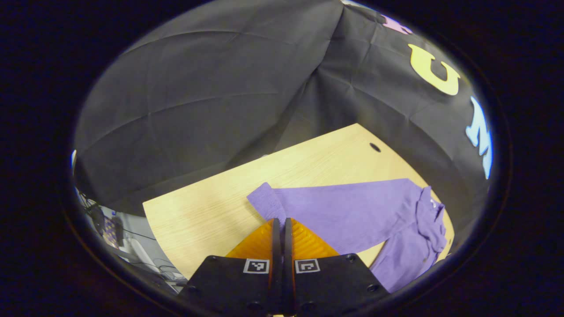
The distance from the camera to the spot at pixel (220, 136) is 70.3cm.
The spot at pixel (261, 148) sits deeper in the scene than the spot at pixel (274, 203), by 85.3cm.
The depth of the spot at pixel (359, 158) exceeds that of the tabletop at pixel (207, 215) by 21.6cm.
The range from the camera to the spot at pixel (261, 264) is 6.1cm.
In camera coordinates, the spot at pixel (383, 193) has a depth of 26.2cm.
